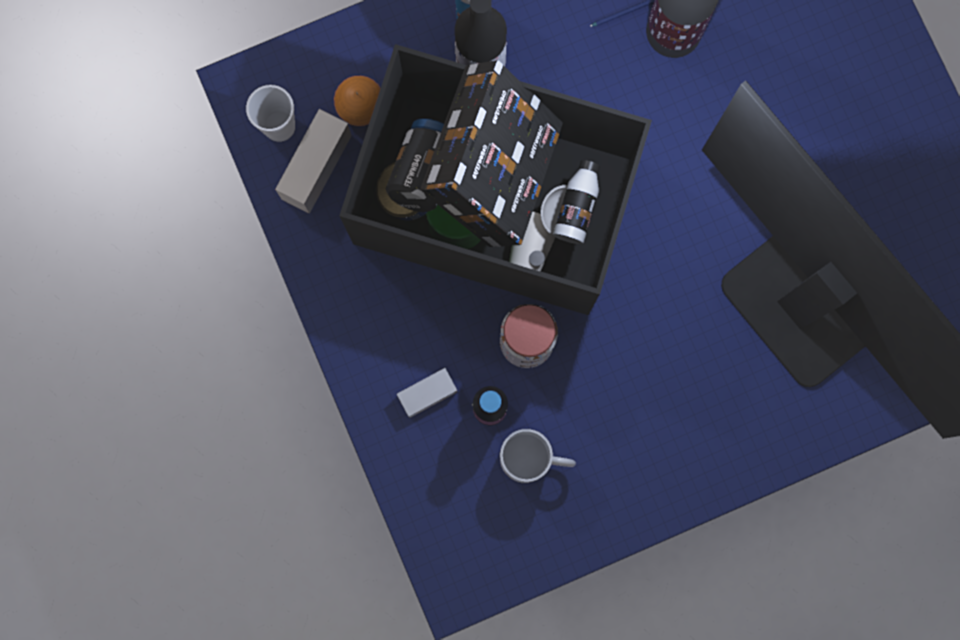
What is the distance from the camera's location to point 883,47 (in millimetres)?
2312

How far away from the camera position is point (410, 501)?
2.220m

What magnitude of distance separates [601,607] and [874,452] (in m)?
0.630

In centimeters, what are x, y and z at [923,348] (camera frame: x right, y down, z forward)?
(57.6, 3.7, 190.5)

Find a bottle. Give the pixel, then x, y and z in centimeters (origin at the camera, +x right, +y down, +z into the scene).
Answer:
(490, 405), at (1.5, 12.2, 209.7)

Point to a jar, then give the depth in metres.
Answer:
(528, 335), 2.111 metres

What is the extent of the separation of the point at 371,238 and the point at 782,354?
0.649m

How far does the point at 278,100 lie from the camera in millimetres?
2248

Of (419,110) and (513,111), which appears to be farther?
(419,110)

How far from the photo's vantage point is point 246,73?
2308 mm

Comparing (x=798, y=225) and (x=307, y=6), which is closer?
(x=798, y=225)

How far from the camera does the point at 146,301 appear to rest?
9.796 ft

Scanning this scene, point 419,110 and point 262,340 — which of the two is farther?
point 262,340

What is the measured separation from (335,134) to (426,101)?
16.7 cm

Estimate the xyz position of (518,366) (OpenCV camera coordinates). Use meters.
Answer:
(0.059, 0.071, 2.241)

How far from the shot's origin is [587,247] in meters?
2.268

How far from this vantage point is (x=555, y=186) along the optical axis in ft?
7.482

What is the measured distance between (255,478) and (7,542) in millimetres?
507

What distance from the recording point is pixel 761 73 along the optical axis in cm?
230.7
